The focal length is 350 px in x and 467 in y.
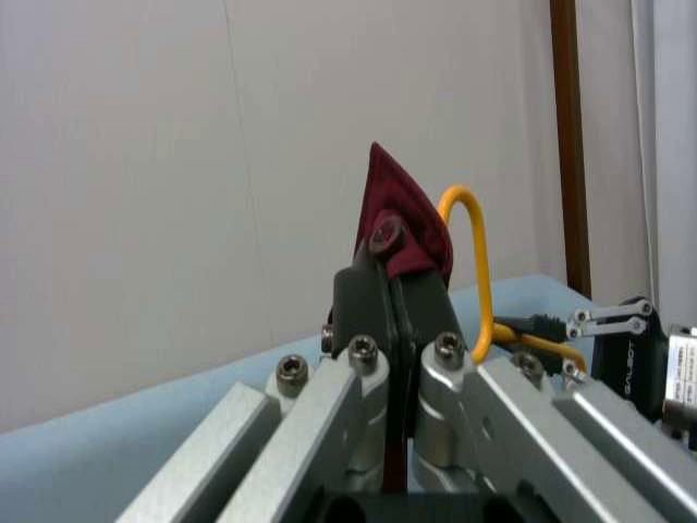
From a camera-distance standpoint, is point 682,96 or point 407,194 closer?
point 407,194

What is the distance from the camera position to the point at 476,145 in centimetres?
86.7

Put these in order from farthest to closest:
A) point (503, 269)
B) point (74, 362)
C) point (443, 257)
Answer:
point (503, 269) → point (74, 362) → point (443, 257)

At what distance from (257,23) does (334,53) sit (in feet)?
0.541

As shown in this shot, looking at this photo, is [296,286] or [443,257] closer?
[443,257]

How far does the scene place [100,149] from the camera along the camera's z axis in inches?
25.71

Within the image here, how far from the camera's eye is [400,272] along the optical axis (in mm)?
132

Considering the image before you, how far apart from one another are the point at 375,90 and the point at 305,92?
0.158 metres

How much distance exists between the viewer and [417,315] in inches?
4.43

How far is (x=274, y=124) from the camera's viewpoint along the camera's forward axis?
736 mm

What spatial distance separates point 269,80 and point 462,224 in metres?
0.507

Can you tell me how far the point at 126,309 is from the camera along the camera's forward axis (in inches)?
26.64

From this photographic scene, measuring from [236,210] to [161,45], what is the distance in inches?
10.70

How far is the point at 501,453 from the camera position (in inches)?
3.00

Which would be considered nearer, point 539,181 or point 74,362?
point 74,362

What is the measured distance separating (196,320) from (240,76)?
382 mm

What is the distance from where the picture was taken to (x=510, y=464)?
0.242 feet

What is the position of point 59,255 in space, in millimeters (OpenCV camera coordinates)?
(-524, -12, 640)

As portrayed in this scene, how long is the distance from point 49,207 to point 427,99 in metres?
0.783

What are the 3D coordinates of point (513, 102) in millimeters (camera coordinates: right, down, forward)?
(428, -308, 890)

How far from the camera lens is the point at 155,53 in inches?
26.35

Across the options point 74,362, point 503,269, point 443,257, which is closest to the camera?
point 443,257

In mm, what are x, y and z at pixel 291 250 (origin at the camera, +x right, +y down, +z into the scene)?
(-116, -23, 761)
